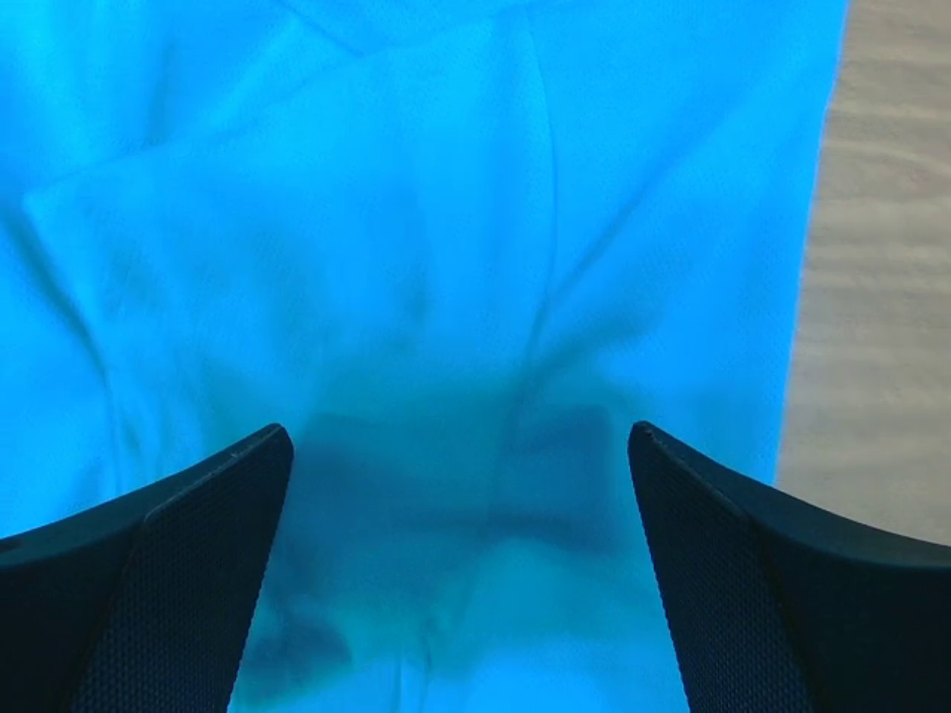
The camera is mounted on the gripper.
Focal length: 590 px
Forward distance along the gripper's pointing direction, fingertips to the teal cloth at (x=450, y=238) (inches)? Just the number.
1.8
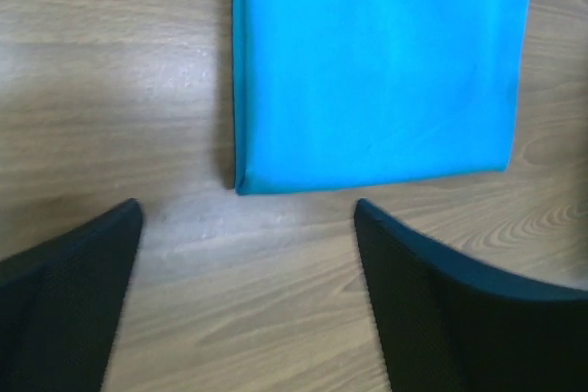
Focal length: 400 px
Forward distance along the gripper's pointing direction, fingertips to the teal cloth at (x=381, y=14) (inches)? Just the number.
5.1
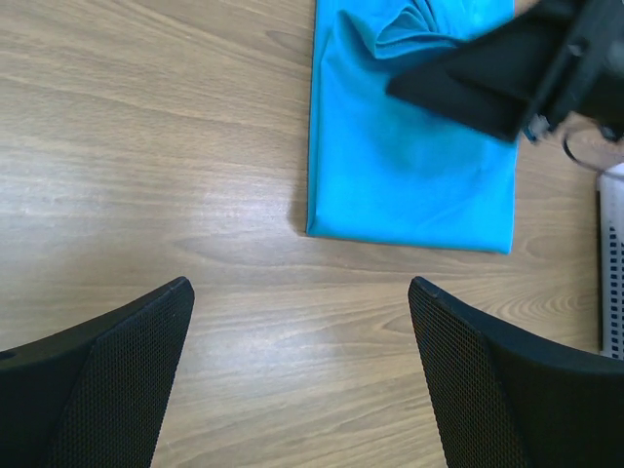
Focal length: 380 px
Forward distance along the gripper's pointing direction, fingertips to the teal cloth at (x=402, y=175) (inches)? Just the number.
6.1
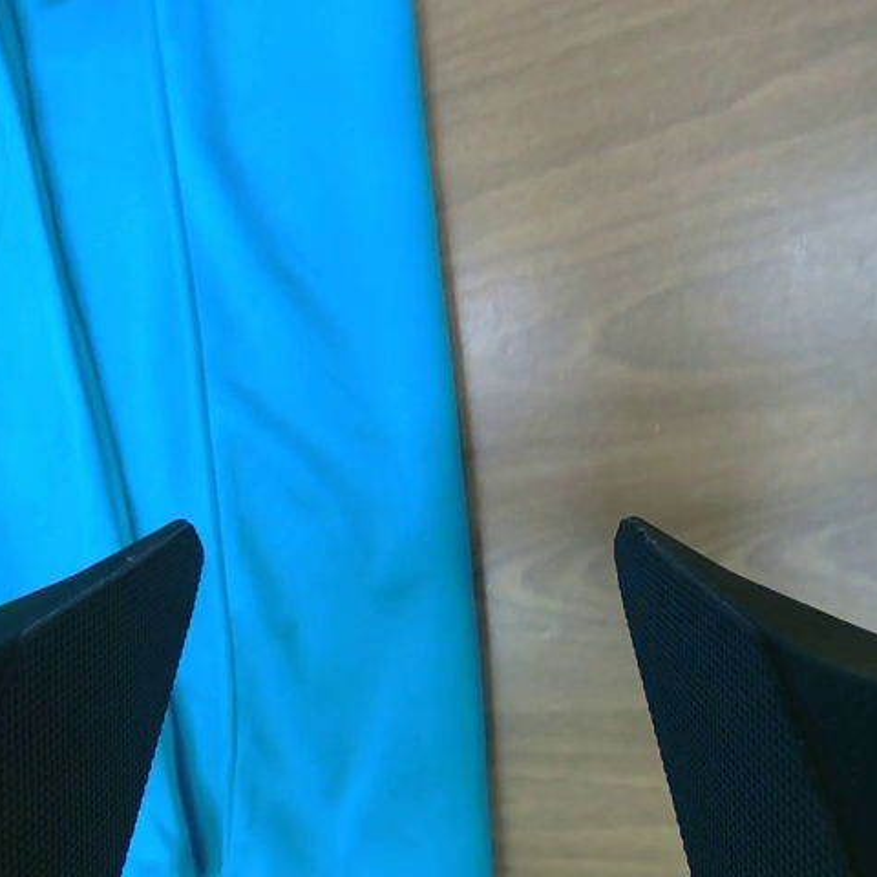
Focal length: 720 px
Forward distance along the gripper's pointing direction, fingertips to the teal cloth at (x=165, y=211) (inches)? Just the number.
5.9
